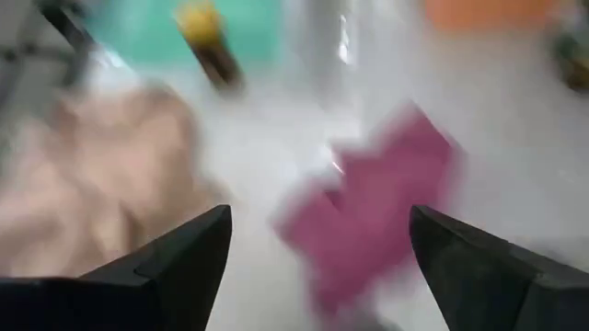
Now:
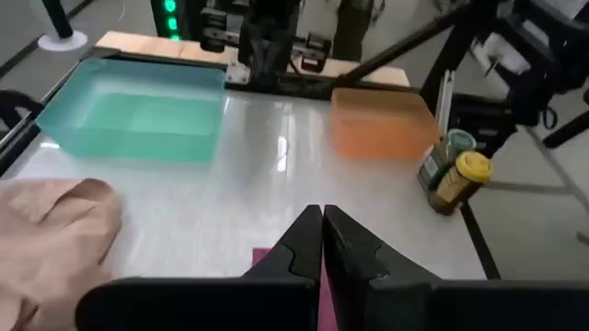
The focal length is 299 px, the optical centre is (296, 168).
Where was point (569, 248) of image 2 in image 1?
out of view
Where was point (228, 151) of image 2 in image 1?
[296, 39]
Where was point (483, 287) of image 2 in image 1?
on the gripper
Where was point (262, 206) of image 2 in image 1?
[343, 103]
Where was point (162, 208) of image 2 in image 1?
[233, 113]
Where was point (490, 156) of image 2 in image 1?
out of view
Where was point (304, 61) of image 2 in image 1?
out of view
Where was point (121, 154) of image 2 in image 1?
[180, 57]
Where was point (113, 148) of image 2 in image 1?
[171, 50]
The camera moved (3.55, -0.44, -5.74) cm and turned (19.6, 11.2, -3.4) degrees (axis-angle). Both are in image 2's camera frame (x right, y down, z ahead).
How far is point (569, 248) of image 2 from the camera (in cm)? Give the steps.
In image 1: out of view, so can't triangulate
Estimated depth ~ 148.6 cm
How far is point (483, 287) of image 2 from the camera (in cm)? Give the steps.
In image 1: it moves with the camera, so can't triangulate
Estimated depth ~ 3.5 cm
